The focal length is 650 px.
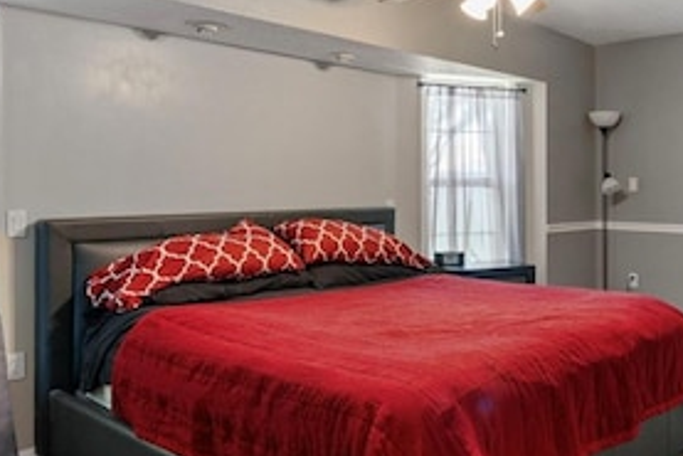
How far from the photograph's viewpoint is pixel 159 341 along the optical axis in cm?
264

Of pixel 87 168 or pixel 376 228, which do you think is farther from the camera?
pixel 376 228

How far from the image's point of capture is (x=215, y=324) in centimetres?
261

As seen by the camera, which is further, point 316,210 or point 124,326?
point 316,210

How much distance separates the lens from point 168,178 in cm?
362

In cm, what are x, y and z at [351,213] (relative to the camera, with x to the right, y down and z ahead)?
(10, -10, 423)

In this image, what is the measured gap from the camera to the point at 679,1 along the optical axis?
3.74m

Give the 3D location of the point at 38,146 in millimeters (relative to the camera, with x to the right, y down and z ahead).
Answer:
(-1298, -375, 3247)

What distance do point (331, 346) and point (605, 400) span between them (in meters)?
0.98

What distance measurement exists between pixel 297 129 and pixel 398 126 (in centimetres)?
79

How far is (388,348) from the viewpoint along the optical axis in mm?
2145

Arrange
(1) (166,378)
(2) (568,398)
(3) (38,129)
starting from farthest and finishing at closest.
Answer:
(3) (38,129) → (1) (166,378) → (2) (568,398)

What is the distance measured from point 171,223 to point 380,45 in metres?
1.43

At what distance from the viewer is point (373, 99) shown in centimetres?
440

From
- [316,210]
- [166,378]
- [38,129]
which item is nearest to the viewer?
[166,378]

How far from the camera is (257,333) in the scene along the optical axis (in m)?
2.44

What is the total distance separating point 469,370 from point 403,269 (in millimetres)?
1969

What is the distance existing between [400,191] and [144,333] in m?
2.24

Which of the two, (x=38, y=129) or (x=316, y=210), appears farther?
(x=316, y=210)

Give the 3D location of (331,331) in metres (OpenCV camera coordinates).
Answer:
(-0.01, 0.37, 2.44)

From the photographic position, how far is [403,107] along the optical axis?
178 inches

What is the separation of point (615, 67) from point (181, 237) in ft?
12.2

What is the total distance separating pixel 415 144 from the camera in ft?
15.0
